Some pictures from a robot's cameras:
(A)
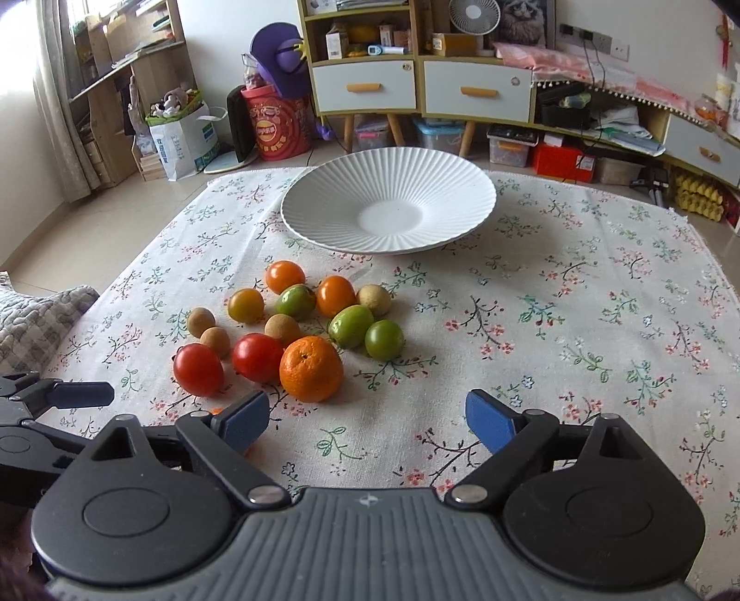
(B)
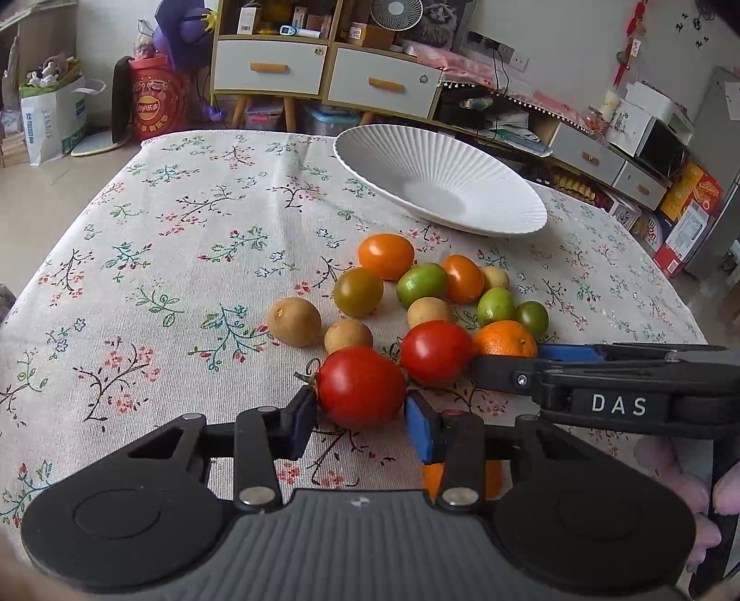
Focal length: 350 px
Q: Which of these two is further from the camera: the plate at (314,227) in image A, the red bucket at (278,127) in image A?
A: The red bucket.
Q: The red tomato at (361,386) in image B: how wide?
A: Approximately 38 millimeters.
